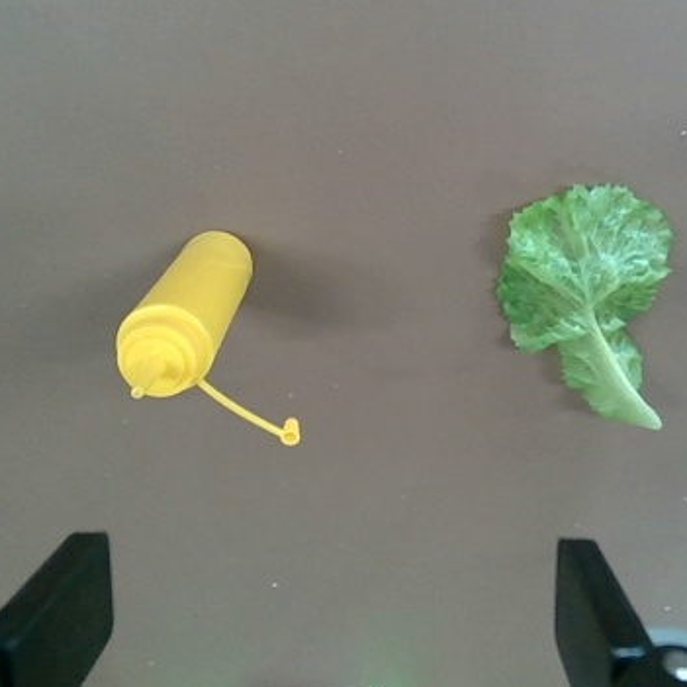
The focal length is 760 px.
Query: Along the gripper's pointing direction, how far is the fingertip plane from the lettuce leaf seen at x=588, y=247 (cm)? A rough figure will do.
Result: Around 33 cm
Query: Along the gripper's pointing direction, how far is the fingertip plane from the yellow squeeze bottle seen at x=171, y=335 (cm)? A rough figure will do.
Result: Around 20 cm
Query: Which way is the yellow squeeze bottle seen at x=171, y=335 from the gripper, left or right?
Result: Left
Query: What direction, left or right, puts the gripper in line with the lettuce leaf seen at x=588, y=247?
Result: Right
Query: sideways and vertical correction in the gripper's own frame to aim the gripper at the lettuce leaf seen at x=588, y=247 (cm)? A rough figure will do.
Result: Right: 14 cm, up: 4 cm
